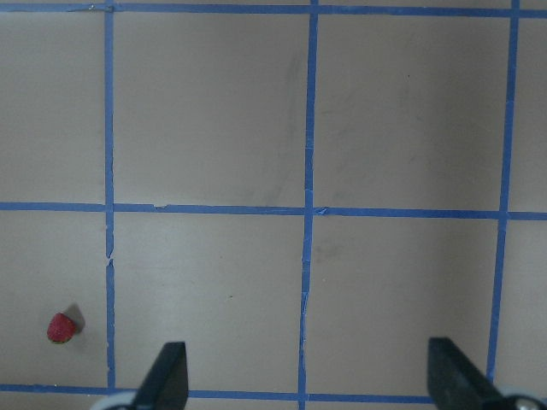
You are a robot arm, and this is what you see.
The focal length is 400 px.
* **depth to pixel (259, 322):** 491 mm
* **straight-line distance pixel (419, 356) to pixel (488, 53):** 372 mm
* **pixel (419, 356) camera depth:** 492 mm
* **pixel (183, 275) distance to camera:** 487 mm
